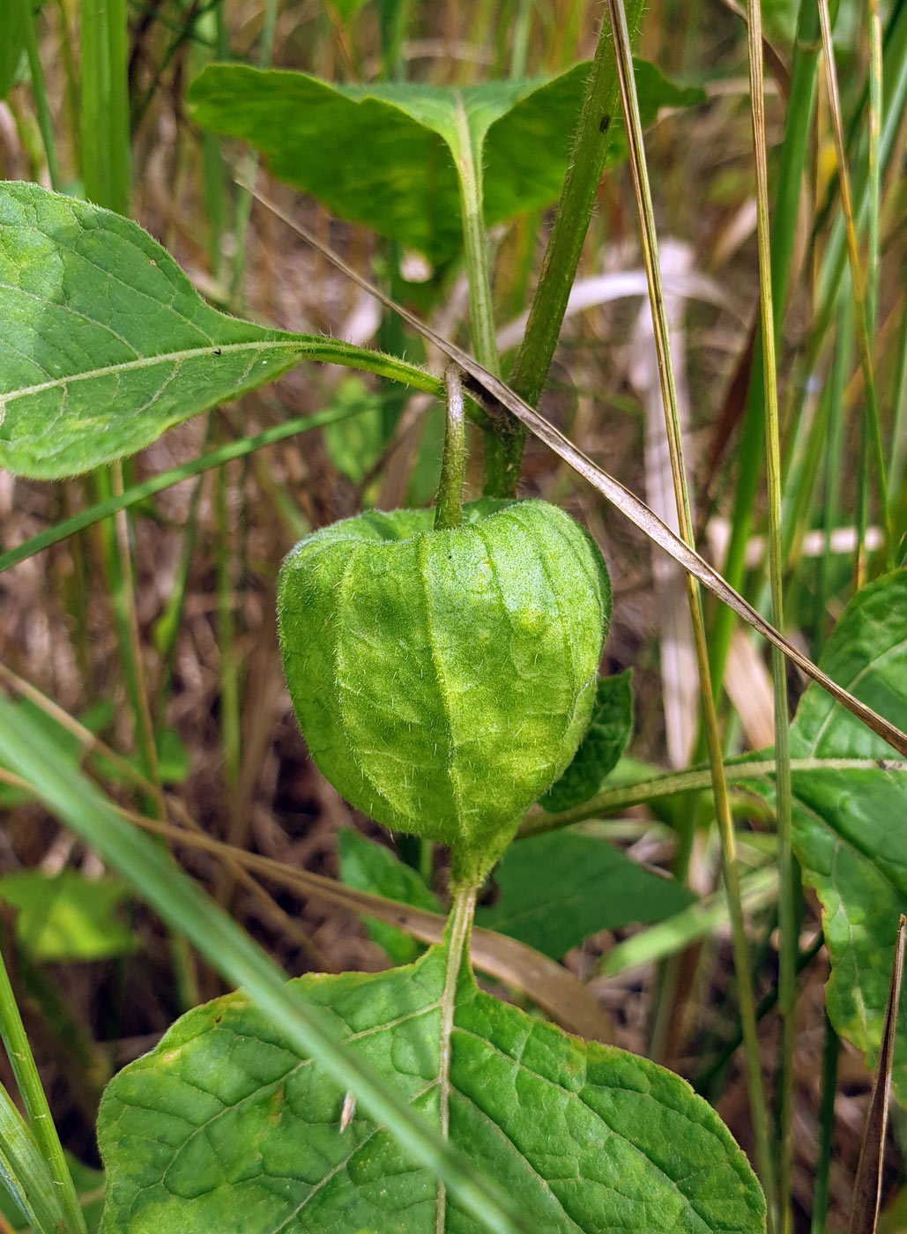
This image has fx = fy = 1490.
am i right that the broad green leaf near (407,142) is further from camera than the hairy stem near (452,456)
Yes.
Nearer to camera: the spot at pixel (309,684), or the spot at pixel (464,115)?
It looks like the spot at pixel (309,684) is nearer.
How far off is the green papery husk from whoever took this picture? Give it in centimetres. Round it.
It's roughly 13 cm from the lens.
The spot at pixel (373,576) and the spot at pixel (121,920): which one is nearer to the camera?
That would be the spot at pixel (373,576).
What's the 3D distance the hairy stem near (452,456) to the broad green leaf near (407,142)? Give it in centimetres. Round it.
My estimate is 6 cm.
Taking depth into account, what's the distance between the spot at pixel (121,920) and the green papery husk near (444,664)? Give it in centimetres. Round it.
About 13 cm, straight-line.
